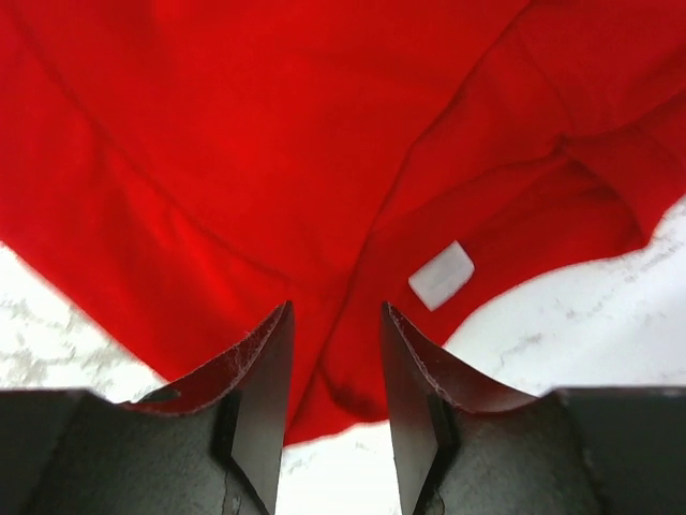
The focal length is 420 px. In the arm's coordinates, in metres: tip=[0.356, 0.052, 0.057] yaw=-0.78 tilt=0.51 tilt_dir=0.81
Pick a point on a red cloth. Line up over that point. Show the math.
Red cloth: pixel (215, 161)
Going straight down, the gripper lands at: (336, 279)
Offset right in the image ≈ -0.046 m
Offset up in the image ≈ 0.050 m
Image right, in the arm's axes = (cos(yaw), sin(yaw)) = (cos(-0.78), sin(-0.78)) = (0.711, -0.703)
Image up, in the arm's axes = (-sin(yaw), cos(yaw)) = (0.703, 0.711)
Move = offset right × image right + offset up × image up = -0.046 × (0.711, -0.703) + 0.050 × (0.703, 0.711) = (0.002, 0.068) m
Target = tip + move = (0.356, 0.052) + (0.002, 0.068) = (0.358, 0.120) m
Distance to move = √(0.002² + 0.068²) = 0.068 m
Lined up before moving (within 0.02 m)? 0.068 ≥ 0.02, so no
